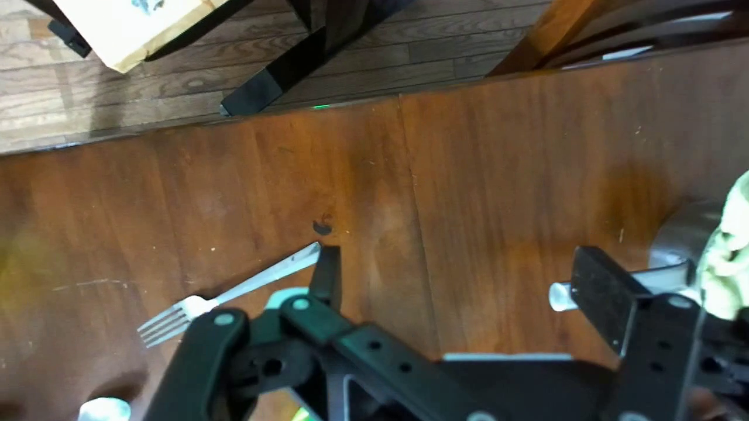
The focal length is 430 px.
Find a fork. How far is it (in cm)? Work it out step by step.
Position in the image: (234, 295)
Endpoints: (140, 337), (321, 244)
Span in the image = sqrt((321 - 140)**2 + (337 - 244)**2) = 203 px
Real span ~ 19.7 cm
Distance = focal length * real span / span in the image = 430 * 19.7 / 203 = 41.7 cm
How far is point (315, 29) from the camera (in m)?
1.160
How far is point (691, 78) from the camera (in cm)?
45.6
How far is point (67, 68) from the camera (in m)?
1.126
